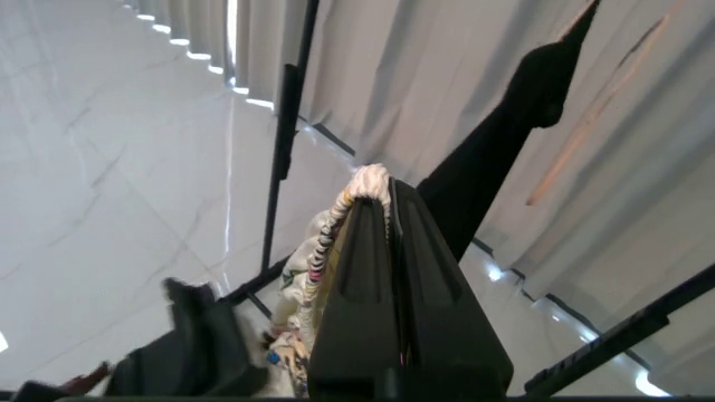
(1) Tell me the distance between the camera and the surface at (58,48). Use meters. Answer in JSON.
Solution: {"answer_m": 1.87}
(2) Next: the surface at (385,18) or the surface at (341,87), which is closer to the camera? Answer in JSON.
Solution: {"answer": "surface at (385,18)"}
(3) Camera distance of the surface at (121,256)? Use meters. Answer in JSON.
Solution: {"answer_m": 1.14}
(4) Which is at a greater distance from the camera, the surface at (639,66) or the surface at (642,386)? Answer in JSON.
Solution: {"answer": "surface at (642,386)"}
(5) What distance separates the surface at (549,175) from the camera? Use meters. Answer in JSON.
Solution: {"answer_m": 1.23}
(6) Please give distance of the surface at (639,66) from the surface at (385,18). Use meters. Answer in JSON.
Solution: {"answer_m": 0.83}
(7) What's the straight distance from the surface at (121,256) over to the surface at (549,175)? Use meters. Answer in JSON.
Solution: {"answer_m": 1.42}
